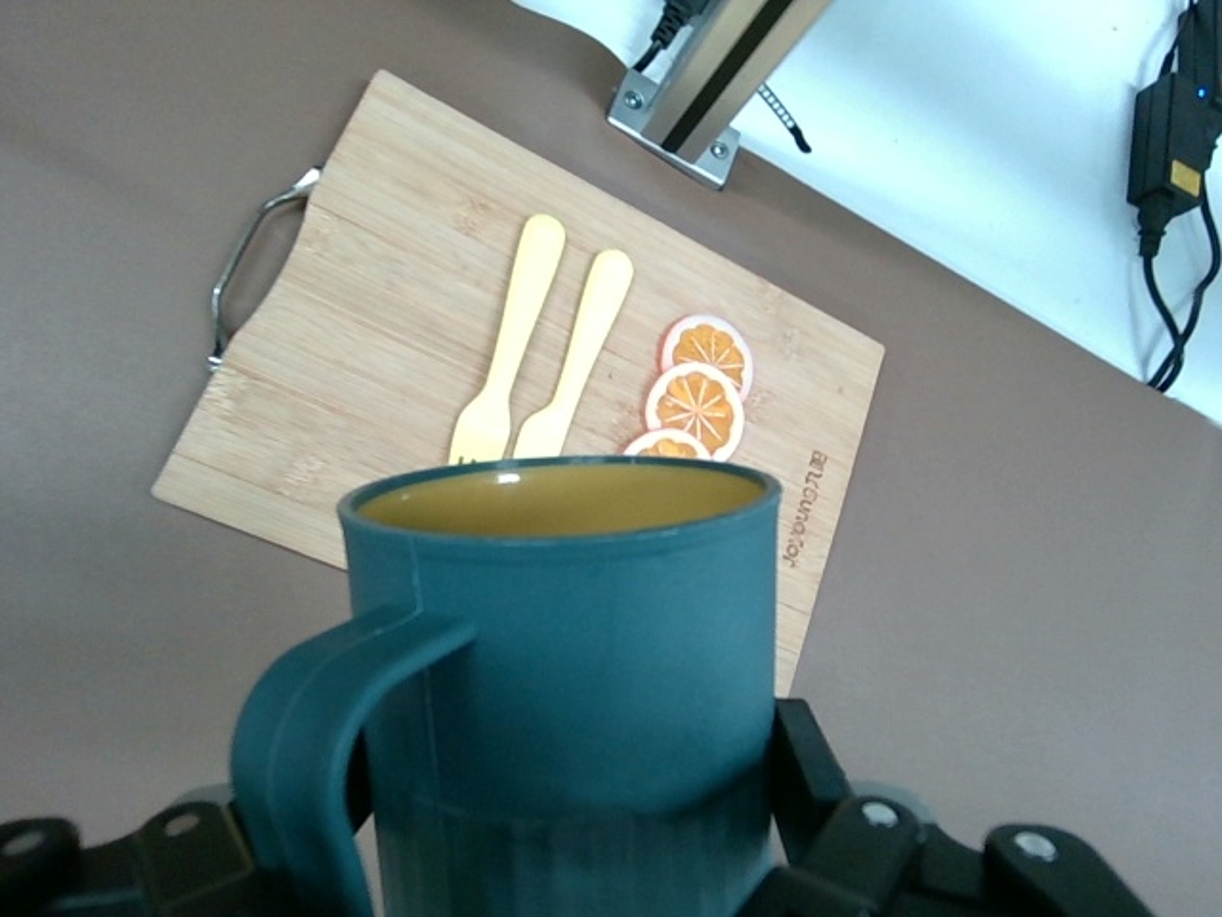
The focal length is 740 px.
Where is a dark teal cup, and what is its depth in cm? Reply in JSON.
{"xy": [548, 663], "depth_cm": 10.2}
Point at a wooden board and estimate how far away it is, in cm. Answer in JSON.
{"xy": [346, 381], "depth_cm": 34.7}
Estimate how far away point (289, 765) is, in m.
0.09
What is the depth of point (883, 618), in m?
0.45
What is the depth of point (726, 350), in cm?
41.5
